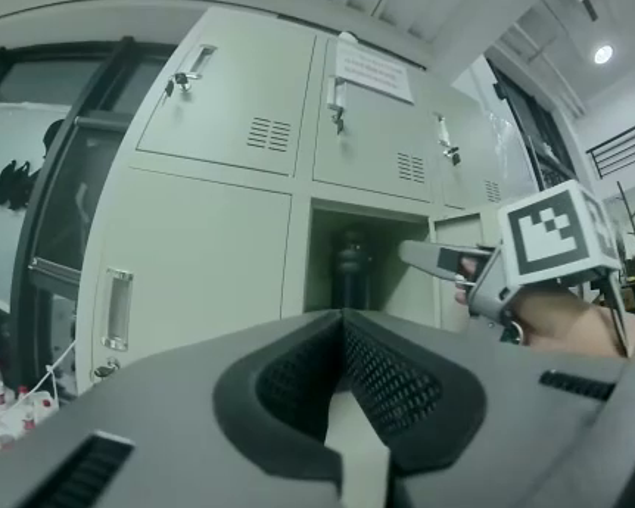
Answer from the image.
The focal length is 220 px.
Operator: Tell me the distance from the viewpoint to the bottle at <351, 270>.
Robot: ~44.8 centimeters
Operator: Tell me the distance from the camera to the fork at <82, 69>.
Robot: not visible
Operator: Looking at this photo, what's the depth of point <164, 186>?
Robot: ~29.5 centimeters
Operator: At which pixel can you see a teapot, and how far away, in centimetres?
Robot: no teapot in this image
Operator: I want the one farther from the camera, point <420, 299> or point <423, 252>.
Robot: point <420, 299>
